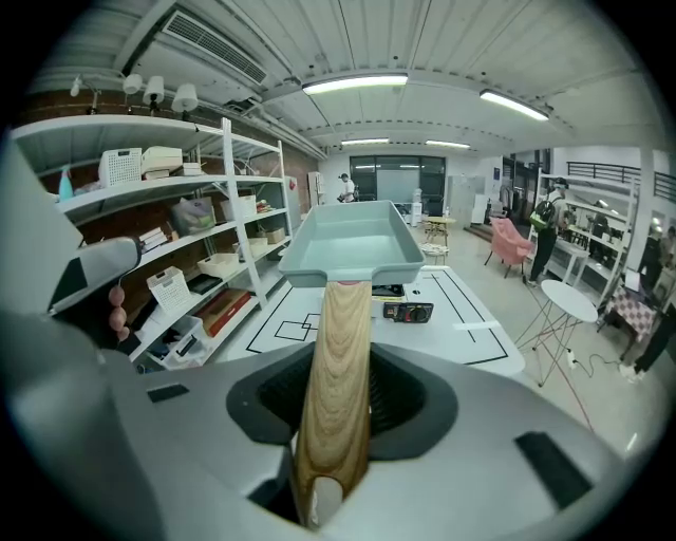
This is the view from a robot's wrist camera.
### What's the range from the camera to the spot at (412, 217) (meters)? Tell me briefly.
I'd estimate 5.11 m.

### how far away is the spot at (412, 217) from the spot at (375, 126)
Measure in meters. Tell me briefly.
It's about 3.09 m.

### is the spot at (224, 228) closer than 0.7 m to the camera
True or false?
False

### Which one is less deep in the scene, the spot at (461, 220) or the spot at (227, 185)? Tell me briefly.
The spot at (227, 185), by the look of it.

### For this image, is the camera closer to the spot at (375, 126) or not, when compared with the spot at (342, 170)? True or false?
True

